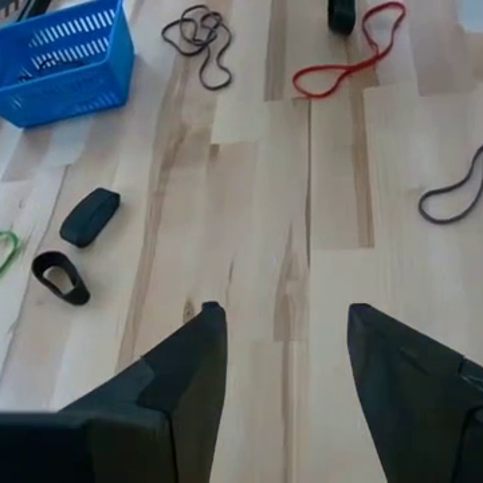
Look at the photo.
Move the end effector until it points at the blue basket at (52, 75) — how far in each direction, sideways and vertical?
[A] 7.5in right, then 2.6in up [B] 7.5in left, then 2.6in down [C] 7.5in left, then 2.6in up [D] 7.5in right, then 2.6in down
C
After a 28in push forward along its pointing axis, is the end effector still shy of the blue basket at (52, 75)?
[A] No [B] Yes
A
